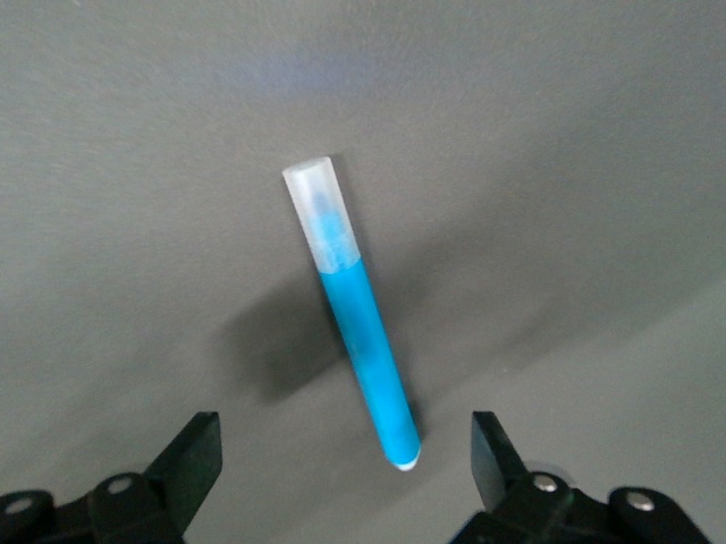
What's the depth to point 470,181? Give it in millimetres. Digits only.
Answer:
155
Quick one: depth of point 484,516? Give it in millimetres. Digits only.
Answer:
88
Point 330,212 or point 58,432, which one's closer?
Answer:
point 330,212
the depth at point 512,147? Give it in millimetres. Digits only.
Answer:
153
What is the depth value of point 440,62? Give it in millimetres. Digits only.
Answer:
138
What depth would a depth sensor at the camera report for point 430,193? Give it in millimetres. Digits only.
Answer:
154
